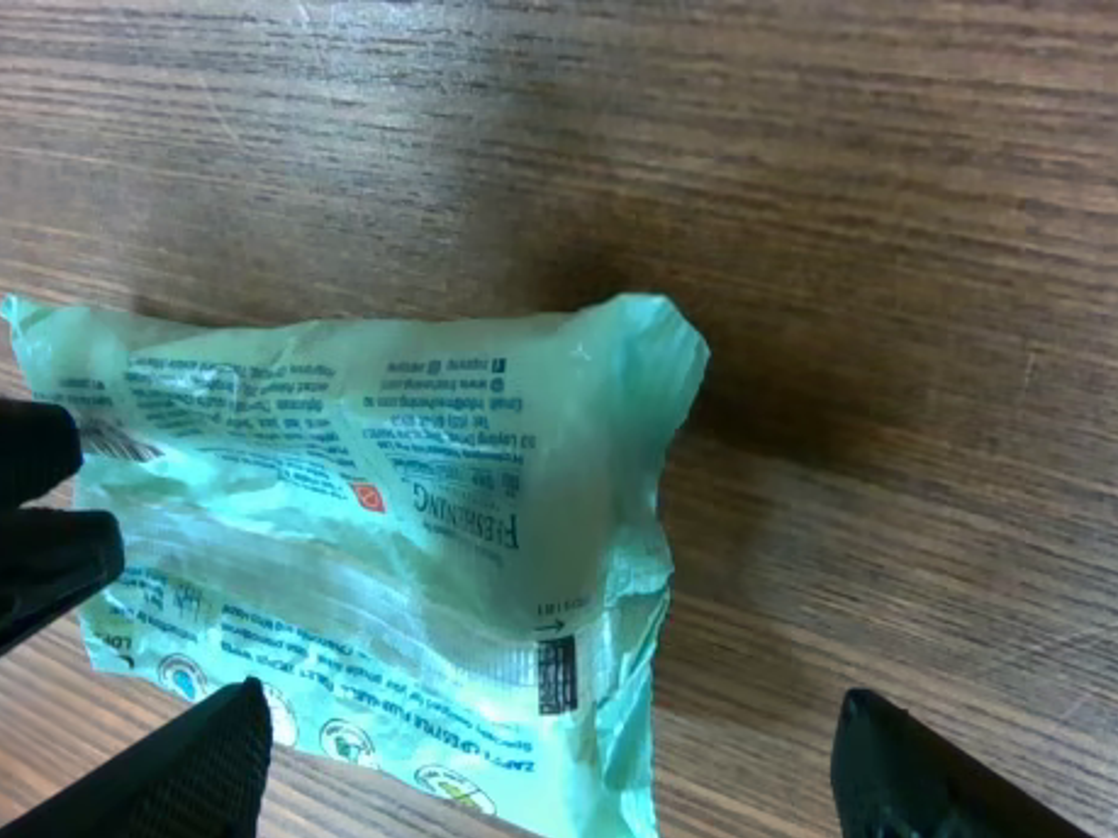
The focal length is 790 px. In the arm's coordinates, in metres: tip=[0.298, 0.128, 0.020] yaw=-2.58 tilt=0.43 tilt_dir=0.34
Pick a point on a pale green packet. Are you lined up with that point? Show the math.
Pale green packet: at (376, 478)
Spot straight below the gripper: (555, 716)
Gap right in the picture ≈ -0.030 m
Gap up in the picture ≈ 0.024 m
Picture right, in the arm's axes = (cos(yaw), sin(yaw)) = (cos(-2.58), sin(-2.58)) = (-0.846, -0.533)
Picture up, in the arm's axes = (-sin(yaw), cos(yaw)) = (0.533, -0.846)
Move = gap right × picture right + gap up × picture up = -0.030 × (-0.846, -0.533) + 0.024 × (0.533, -0.846) = (0.038, -0.004) m
New position = tip + move = (0.298, 0.128) + (0.038, -0.004) = (0.336, 0.124) m
Length of the move = √(0.038² + (-0.004)²) = 0.038 m
Lined up (within 0.02 m)? 0.038 ≥ 0.02, so no
